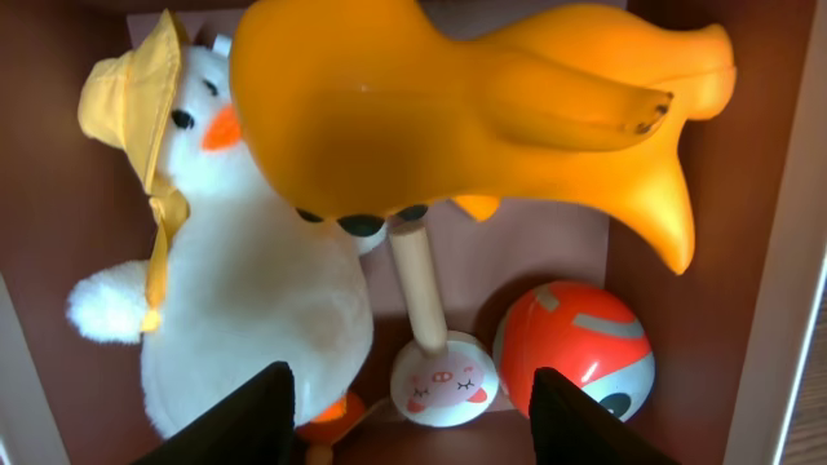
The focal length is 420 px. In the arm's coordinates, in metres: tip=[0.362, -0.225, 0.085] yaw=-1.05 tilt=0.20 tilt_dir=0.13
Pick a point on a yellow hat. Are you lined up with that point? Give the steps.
Yellow hat: pixel (135, 100)
Going straight down, the gripper lands at: (397, 260)
Gap right in the picture ≈ -0.075 m
Gap up in the picture ≈ 0.063 m
Picture right, in the arm's axes = (cos(yaw), sin(yaw)) = (cos(-1.05), sin(-1.05)) = (0.498, -0.867)
Picture up, in the arm's axes = (-sin(yaw), cos(yaw)) = (0.867, 0.498)
Move = gap right * picture right + gap up * picture up = -0.075 * (0.498, -0.867) + 0.063 * (0.867, 0.498) = (0.017, 0.096) m
New position = tip + move = (0.362, -0.225) + (0.017, 0.096) = (0.379, -0.129) m
Distance to move = sqrt(0.017^2 + 0.096^2) = 0.097 m
Lined up (within 0.02 m)? 0.097 >= 0.02, so no
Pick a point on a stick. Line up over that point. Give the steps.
Stick: pixel (419, 287)
Going straight down, the gripper lands at: (397, 260)
Gap right in the picture ≈ 0.009 m
Gap up in the picture ≈ -0.011 m
Picture right, in the arm's axes = (cos(yaw), sin(yaw)) = (cos(-1.05), sin(-1.05)) = (0.498, -0.867)
Picture up, in the arm's axes = (-sin(yaw), cos(yaw)) = (0.867, 0.498)
Move = gap right * picture right + gap up * picture up = 0.009 * (0.498, -0.867) + (-0.011) * (0.867, 0.498) = (-0.005, -0.013) m
New position = tip + move = (0.362, -0.225) + (-0.005, -0.013) = (0.357, -0.238) m
Distance to move = sqrt((-0.005)^2 + (-0.013)^2) = 0.014 m
Lined up before the move (within 0.02 m)? 0.014 < 0.02, so yes
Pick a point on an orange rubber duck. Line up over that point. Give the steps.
Orange rubber duck: pixel (427, 105)
Going straight down, the gripper lands at: (397, 260)
Gap right in the picture ≈ 0.005 m
Gap up in the picture ≈ 0.061 m
Picture right, in the arm's axes = (cos(yaw), sin(yaw)) = (cos(-1.05), sin(-1.05)) = (0.498, -0.867)
Picture up, in the arm's axes = (-sin(yaw), cos(yaw)) = (0.867, 0.498)
Move = gap right * picture right + gap up * picture up = 0.005 * (0.498, -0.867) + 0.061 * (0.867, 0.498) = (0.055, 0.026) m
New position = tip + move = (0.362, -0.225) + (0.055, 0.026) = (0.417, -0.199) m
Distance to move = sqrt(0.055^2 + 0.026^2) = 0.061 m
Lined up before the move (within 0.02 m)? 0.061 >= 0.02, so no
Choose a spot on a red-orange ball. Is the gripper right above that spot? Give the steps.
Red-orange ball: pixel (576, 342)
Going straight down, the gripper lands at: (397, 260)
Gap right in the picture ≈ 0.061 m
Gap up in the picture ≈ -0.016 m
Picture right, in the arm's axes = (cos(yaw), sin(yaw)) = (cos(-1.05), sin(-1.05)) = (0.498, -0.867)
Picture up, in the arm's axes = (-sin(yaw), cos(yaw)) = (0.867, 0.498)
Move = gap right * picture right + gap up * picture up = 0.061 * (0.498, -0.867) + (-0.016) * (0.867, 0.498) = (0.017, -0.061) m
New position = tip + move = (0.362, -0.225) + (0.017, -0.061) = (0.379, -0.286) m
Distance to move = sqrt(0.017^2 + (-0.061)^2) = 0.063 m
Lined up (within 0.02 m)? 0.063 >= 0.02, so no
